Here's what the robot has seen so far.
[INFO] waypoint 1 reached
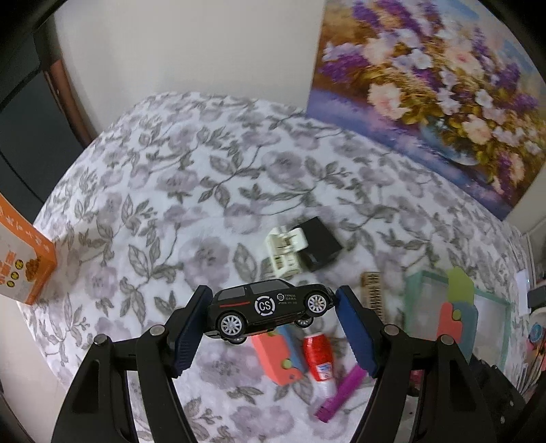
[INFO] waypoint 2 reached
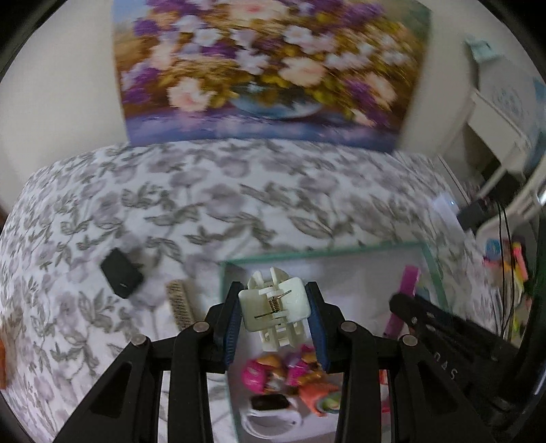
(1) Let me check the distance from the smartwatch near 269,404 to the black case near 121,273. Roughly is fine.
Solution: 0.21 m
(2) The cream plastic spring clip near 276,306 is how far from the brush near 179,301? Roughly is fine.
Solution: 0.14 m
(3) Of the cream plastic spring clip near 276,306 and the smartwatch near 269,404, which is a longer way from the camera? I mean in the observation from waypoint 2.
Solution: the smartwatch
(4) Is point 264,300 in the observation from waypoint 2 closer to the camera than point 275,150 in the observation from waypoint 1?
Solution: yep
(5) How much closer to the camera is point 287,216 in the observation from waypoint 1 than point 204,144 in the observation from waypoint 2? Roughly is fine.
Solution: 0.09 m
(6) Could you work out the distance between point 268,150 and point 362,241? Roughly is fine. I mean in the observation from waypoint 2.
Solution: 0.23 m
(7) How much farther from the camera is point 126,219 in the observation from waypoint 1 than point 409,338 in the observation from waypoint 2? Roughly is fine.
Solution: 0.20 m
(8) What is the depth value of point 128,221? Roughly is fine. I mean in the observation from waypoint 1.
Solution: 0.26 m
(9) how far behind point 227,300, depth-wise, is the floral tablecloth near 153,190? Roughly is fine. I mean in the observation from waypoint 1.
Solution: 0.19 m
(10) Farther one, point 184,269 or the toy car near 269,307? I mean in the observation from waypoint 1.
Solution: point 184,269
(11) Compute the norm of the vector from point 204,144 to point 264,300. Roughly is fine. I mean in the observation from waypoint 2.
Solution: 0.35 m
